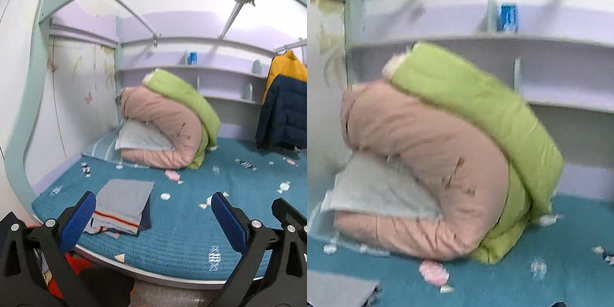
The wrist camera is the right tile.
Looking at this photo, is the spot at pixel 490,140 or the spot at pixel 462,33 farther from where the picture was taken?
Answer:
the spot at pixel 462,33
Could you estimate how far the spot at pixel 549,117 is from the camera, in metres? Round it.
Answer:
around 1.26 meters
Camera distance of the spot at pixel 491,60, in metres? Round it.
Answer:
around 1.22 meters
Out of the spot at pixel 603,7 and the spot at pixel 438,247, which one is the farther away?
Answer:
the spot at pixel 603,7
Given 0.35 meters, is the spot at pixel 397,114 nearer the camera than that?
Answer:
no
